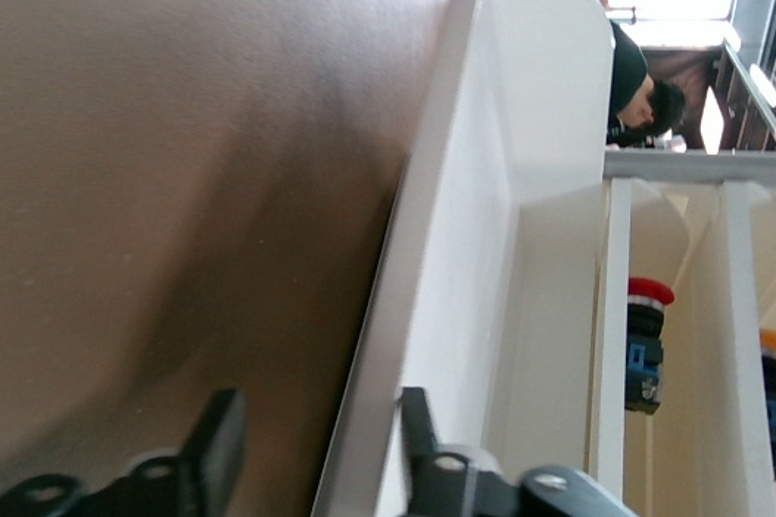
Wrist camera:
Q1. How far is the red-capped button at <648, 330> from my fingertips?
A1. 26.0 centimeters

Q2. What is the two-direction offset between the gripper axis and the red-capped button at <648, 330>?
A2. right: 18.6 centimeters, then down: 3.0 centimeters

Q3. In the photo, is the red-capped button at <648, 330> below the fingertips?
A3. no

